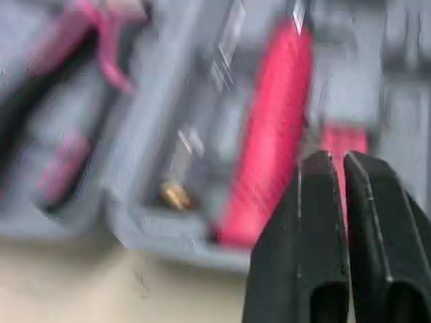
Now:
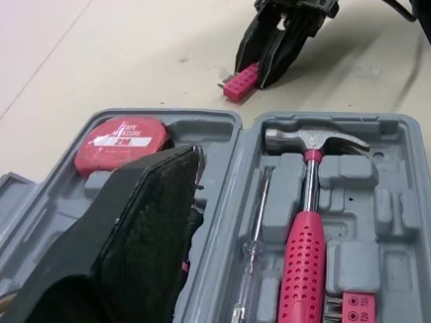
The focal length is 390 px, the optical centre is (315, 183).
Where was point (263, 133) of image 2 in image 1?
out of view
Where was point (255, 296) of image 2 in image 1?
[214, 124]
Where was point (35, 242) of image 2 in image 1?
out of view
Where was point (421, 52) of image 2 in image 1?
out of view
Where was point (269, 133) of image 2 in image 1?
out of view
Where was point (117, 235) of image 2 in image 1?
on the gripper
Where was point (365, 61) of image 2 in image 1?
out of view
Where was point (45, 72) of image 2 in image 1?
out of view
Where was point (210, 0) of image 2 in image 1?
out of view
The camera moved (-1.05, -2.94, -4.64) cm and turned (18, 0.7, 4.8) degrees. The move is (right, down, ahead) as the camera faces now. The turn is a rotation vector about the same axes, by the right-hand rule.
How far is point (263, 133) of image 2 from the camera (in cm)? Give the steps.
In image 1: out of view, so can't triangulate
Depth ~ 27.9 cm
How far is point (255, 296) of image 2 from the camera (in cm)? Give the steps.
In image 1: (214, 124)
Lens distortion: small
Corrected for the turn = (214, 124) rotated by (-18, -0.7, -4.8) degrees = (209, 256)
Disparity in x = 209 - 255 = -46 px
Pixels from centre = 209 - 315 = -106 px
Depth = (focal length * move right - pixels from centre * move ahead) / disparity = (390 * (-1.05) - (-106) * (-4.64)) / (-46) = (-409.5 - 491.84) / (-46) = -901.34 / (-46) = 19.6 cm
